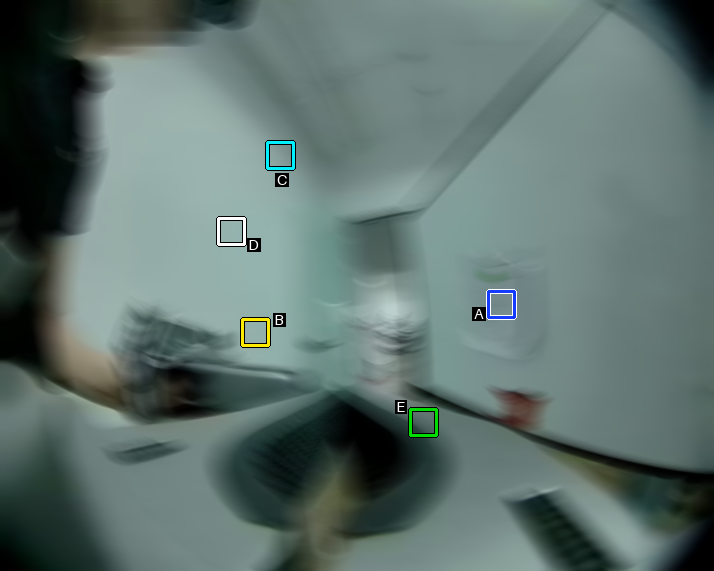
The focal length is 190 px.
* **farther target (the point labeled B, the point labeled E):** point labeled B
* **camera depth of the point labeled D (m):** 0.938
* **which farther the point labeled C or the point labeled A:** point labeled C
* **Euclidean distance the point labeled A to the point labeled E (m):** 0.566
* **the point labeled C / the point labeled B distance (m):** 1.576
